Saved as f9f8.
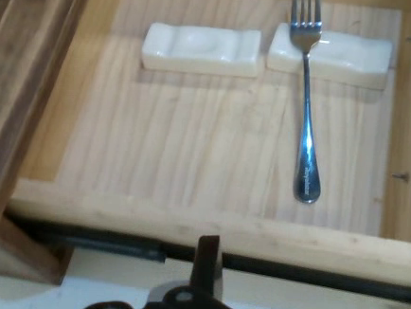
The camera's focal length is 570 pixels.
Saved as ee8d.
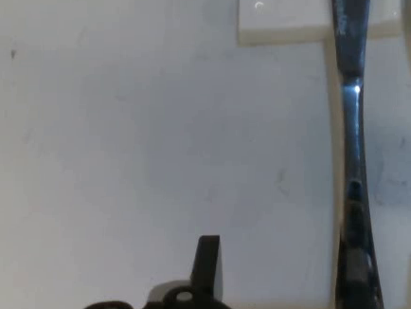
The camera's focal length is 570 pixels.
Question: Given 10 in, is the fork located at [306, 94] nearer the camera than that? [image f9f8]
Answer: No.

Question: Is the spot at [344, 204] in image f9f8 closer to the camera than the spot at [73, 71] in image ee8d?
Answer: No.

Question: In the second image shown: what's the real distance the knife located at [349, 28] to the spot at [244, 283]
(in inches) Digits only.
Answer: 5.0

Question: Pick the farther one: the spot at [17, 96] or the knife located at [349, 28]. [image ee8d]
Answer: spot at [17, 96]

